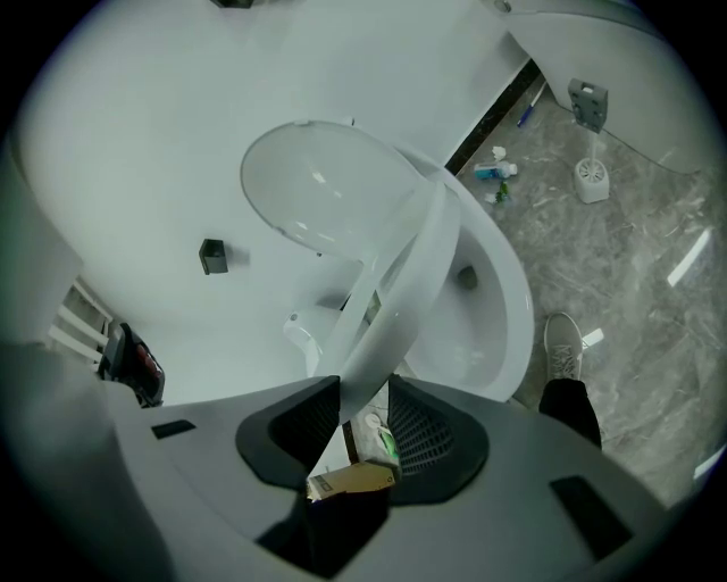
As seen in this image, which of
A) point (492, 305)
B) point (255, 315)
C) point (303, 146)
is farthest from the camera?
point (255, 315)

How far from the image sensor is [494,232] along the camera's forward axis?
0.260 m

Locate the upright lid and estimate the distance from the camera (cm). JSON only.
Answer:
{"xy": [310, 189], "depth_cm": 37.0}

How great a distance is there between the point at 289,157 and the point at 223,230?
2.062ft

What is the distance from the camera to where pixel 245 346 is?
1.408 meters

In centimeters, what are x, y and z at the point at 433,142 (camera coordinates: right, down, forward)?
(28.5, -61.6, 54.9)

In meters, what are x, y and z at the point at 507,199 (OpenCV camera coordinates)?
(0.536, -0.346, 0.488)

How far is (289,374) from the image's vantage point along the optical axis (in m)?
1.473

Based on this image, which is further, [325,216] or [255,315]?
[255,315]

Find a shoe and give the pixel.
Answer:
[566, 344]

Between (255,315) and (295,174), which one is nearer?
(295,174)

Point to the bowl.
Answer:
[504,312]

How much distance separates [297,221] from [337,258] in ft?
1.982

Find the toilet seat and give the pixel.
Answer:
[414,273]

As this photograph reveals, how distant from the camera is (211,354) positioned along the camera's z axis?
121.2cm

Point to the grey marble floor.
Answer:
(641, 266)

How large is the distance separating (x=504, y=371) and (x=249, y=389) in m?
1.782

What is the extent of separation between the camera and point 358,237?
0.484 meters

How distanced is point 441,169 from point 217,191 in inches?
31.94

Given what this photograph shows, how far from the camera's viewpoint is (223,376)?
1.175m

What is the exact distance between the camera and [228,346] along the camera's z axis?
1.327 metres

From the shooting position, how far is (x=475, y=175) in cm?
55.8
